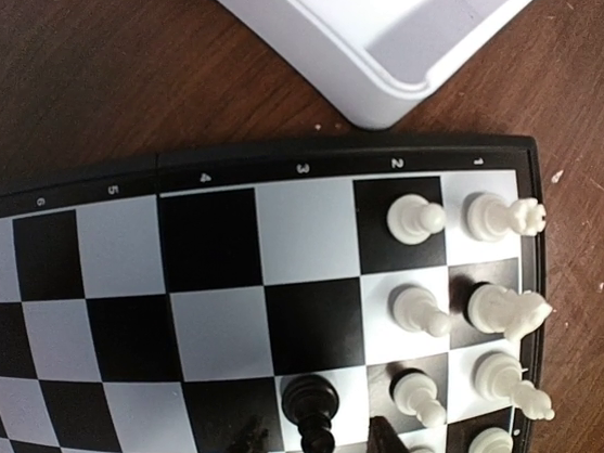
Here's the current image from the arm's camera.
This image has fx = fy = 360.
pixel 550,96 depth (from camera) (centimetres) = 14.0
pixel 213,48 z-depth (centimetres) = 13.1
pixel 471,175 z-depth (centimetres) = 12.0
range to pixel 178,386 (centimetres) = 11.4
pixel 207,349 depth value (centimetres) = 11.5
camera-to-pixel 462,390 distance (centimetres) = 12.0
